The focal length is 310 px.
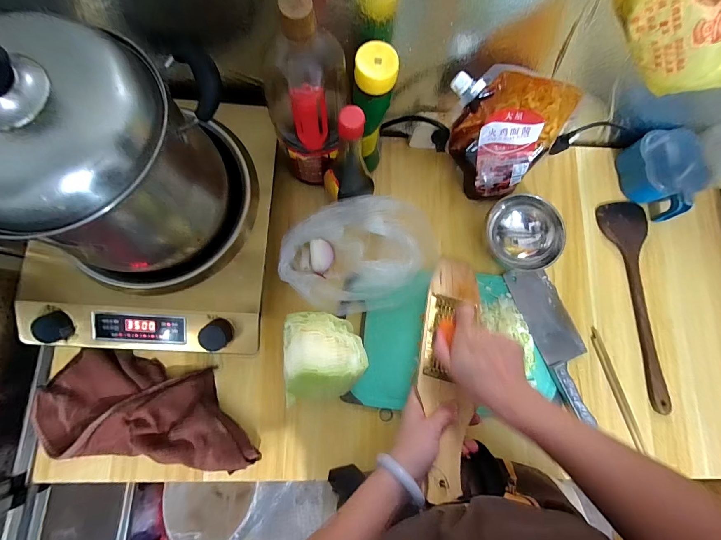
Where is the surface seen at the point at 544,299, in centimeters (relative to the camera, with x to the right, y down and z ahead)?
(32.6, 5.3, 55.7)

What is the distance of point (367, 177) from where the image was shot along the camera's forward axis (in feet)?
1.600

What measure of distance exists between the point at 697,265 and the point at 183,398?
0.950 m

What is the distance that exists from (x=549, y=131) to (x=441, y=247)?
241 mm

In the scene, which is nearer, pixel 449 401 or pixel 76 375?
pixel 449 401

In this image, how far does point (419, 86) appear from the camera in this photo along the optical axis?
530 mm

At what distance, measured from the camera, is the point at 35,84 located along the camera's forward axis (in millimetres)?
256

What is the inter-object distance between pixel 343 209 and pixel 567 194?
43.9 centimetres

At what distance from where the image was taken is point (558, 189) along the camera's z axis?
603mm

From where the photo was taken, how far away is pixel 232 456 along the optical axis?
0.472 metres

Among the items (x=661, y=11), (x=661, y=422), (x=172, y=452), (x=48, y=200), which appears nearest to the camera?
(x=48, y=200)

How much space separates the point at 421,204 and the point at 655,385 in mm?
519

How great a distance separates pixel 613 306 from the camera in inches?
22.72

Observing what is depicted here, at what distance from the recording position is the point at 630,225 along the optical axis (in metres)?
0.590

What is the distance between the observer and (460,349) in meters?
0.385

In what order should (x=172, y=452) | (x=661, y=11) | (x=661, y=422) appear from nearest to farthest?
(x=661, y=11) → (x=172, y=452) → (x=661, y=422)

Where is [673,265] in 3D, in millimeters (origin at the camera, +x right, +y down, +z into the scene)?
(593, -9, 597)

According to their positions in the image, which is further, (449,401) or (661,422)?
(661,422)

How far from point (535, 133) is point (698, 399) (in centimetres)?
55.9

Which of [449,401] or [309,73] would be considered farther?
[449,401]

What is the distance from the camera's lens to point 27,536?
523mm

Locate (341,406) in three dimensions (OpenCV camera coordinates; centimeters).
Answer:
(-3.1, 22.6, 52.1)

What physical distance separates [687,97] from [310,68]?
673 millimetres
